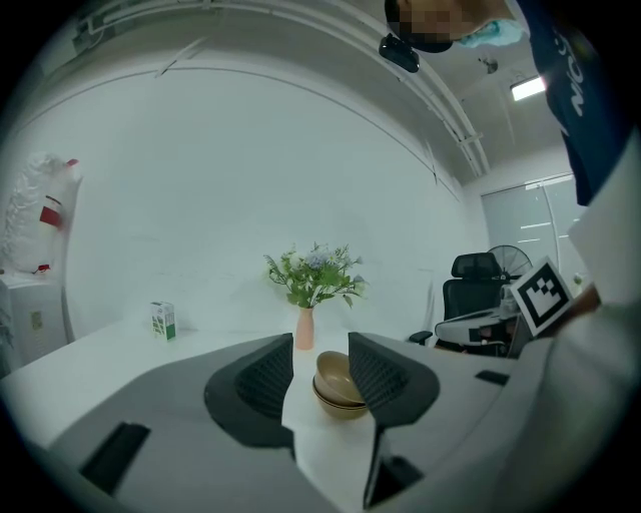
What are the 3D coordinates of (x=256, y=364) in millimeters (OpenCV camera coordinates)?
(-34, 57, 68)

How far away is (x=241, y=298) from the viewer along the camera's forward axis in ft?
1.598

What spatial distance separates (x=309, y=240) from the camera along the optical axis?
0.612 meters

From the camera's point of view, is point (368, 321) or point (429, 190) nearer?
point (368, 321)

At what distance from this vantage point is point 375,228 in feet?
2.563

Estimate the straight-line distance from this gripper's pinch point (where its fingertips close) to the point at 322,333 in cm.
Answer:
50.5

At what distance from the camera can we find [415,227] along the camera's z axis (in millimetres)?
970

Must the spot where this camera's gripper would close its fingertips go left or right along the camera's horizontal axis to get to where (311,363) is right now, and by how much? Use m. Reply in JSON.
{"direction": "left", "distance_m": 0.028}

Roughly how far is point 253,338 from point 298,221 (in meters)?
0.462

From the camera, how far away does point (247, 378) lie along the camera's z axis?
0.195ft

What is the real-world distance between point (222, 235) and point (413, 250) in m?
1.080

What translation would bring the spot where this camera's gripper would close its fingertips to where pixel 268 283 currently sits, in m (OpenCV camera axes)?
(-0.194, 0.038, 0.422)

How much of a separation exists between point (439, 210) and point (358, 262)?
1447 mm

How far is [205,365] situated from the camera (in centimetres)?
5.6

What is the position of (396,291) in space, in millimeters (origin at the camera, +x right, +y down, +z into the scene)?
(451, 196, 827)

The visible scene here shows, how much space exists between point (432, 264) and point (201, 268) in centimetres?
144.5

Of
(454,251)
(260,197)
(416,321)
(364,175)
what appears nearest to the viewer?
(260,197)

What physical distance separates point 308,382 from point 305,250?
17.53 inches

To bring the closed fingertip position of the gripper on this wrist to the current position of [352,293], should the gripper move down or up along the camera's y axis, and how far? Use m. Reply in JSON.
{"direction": "down", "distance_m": 0.046}

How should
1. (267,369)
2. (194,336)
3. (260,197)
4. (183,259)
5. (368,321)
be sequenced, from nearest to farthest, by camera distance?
1. (267,369)
2. (194,336)
3. (183,259)
4. (260,197)
5. (368,321)

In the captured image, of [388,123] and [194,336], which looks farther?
[388,123]

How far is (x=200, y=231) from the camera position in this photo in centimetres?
43.8

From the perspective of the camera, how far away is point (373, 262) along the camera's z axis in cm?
75.7

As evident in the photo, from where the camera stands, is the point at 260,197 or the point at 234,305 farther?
the point at 260,197

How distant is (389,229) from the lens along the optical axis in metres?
0.834

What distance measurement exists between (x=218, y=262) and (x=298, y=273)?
0.953 ft

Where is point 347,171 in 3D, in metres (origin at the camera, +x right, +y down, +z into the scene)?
(0.144, -0.458, 0.731)
